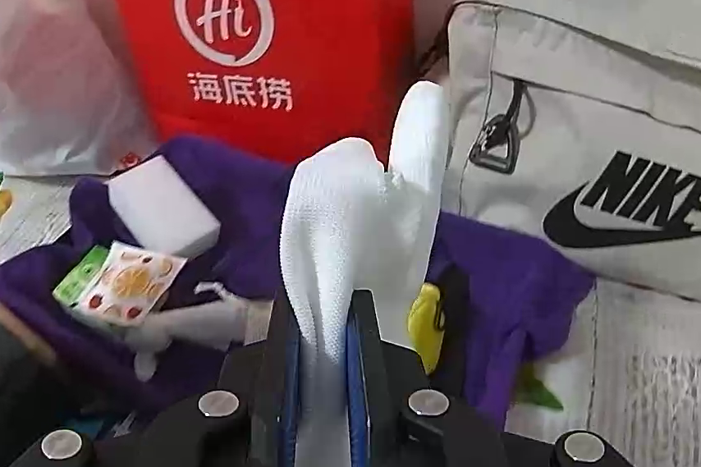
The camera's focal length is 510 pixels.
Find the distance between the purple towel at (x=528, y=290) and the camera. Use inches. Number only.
11.5
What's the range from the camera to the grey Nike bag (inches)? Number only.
10.8
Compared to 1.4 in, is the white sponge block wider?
yep
